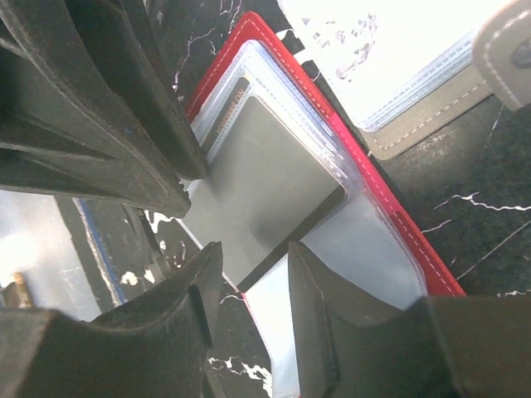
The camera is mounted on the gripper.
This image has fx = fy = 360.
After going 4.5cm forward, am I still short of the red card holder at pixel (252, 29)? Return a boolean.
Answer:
True
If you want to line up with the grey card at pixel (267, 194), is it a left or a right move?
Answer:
right
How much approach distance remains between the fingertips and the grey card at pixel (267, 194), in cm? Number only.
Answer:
1.8
